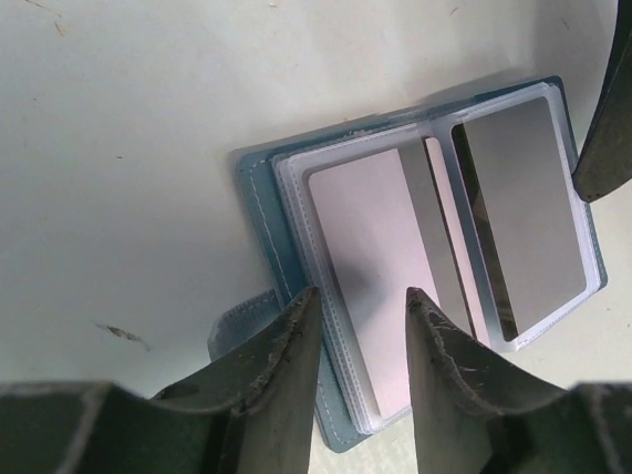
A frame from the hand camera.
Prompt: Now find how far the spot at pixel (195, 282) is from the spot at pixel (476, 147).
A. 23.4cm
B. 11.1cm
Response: B.

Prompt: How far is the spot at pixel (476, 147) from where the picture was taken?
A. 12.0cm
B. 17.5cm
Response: B.

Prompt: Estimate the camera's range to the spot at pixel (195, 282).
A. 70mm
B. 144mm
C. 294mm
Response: B.

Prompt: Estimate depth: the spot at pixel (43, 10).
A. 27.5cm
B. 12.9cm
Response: B.

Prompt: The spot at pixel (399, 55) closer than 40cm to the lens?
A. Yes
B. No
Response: A.

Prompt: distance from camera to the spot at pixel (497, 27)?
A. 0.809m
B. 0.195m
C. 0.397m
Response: B.

